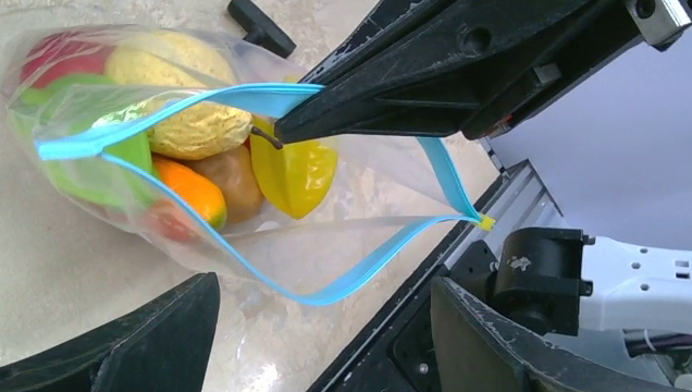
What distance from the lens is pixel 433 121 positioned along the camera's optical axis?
0.644ft

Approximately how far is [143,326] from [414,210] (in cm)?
43.4

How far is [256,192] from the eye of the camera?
314 mm

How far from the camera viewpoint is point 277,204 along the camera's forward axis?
1.018ft

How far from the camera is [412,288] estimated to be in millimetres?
470

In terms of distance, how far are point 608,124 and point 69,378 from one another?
0.66m

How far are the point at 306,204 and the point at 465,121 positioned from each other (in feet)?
0.45

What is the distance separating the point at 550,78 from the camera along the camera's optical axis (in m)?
0.17

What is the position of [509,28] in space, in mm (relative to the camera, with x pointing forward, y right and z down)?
(140, 49, -50)

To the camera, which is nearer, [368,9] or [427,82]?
[427,82]

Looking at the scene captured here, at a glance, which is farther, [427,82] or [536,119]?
[536,119]

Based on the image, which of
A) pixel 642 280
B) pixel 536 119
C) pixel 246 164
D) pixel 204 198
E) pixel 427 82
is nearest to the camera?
pixel 427 82

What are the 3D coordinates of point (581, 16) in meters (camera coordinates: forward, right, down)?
(0.136, 0.068, -0.052)

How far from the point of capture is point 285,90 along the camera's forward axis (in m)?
0.16

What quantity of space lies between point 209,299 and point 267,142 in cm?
17.1

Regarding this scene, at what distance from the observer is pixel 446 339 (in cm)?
12.3

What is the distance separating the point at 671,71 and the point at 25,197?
0.64 m

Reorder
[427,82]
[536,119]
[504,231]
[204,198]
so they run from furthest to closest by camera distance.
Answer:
[536,119] → [504,231] → [204,198] → [427,82]

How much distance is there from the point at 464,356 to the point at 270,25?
41.7 cm

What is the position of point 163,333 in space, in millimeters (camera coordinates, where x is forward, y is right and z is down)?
(101, -40, 30)

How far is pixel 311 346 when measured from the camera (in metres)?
0.39

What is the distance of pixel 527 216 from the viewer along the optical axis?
63.7cm

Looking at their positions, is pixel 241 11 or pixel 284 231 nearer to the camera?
pixel 284 231
